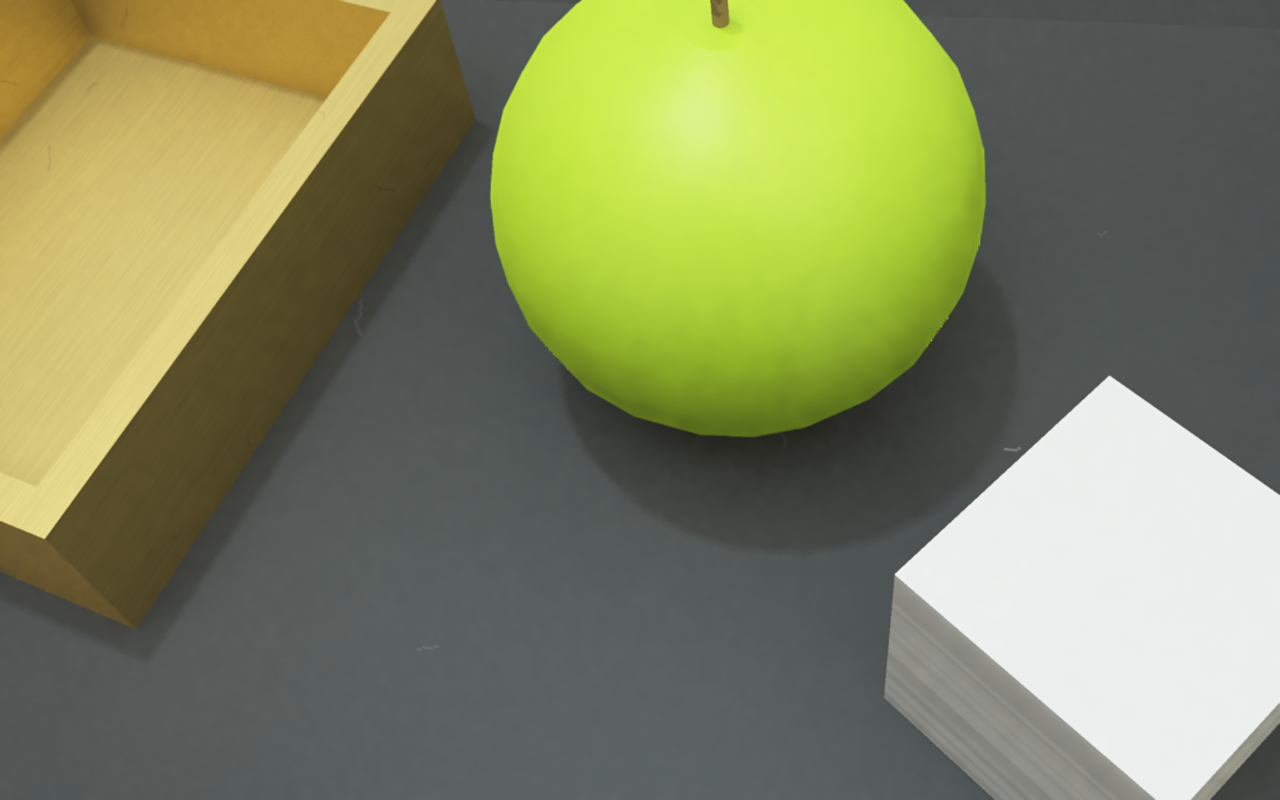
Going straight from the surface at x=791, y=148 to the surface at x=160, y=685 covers 0.136 m.
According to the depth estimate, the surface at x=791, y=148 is 0.190 m from the camera.
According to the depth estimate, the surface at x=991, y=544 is 0.181 m from the camera.
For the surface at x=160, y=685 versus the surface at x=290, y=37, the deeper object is the surface at x=290, y=37.
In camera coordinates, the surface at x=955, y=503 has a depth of 0.234 m.
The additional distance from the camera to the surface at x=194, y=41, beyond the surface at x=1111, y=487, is 0.120 m.
